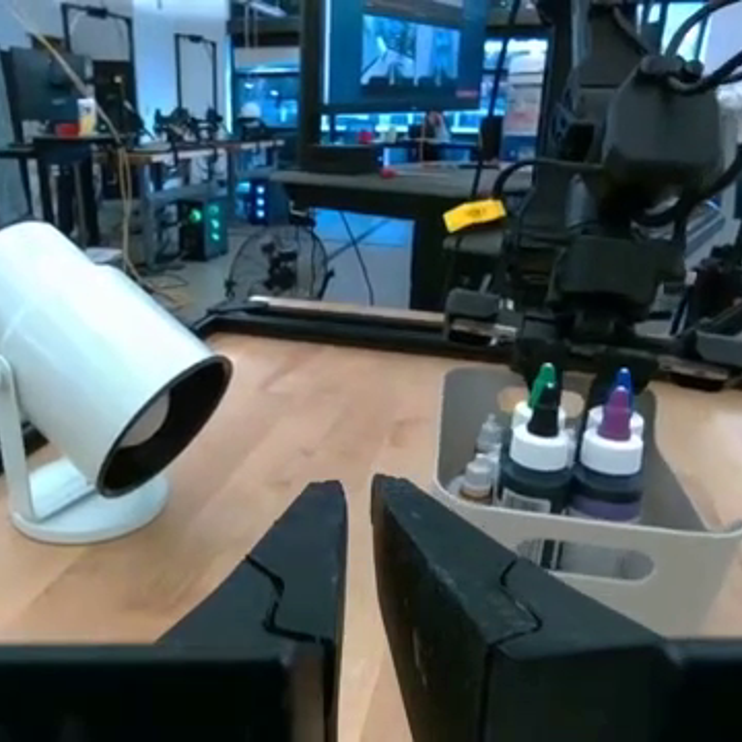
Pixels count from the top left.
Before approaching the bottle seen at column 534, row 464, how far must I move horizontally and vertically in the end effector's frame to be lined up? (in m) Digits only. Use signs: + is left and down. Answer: -0.112, 0.100
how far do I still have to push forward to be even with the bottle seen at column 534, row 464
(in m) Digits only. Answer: 0.205
